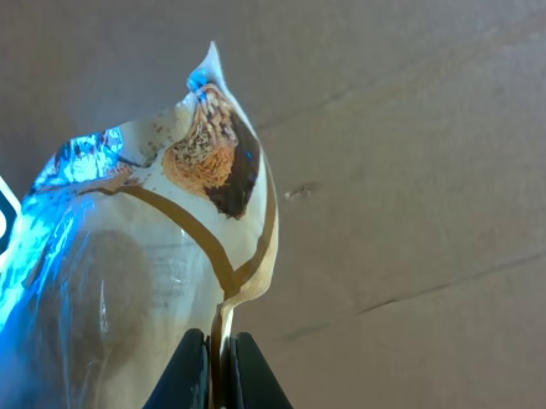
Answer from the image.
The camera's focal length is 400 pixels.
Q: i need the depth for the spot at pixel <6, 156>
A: 248 mm
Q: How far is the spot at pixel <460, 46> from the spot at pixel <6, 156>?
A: 281 mm
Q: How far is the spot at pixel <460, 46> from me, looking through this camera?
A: 224 mm
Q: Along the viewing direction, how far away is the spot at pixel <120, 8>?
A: 219 mm
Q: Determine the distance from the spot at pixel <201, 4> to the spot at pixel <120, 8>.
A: 47 mm
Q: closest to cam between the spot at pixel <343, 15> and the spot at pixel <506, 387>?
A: The spot at pixel <343, 15>
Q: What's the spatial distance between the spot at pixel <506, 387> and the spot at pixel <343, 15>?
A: 277 mm
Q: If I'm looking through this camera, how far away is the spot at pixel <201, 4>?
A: 218 mm
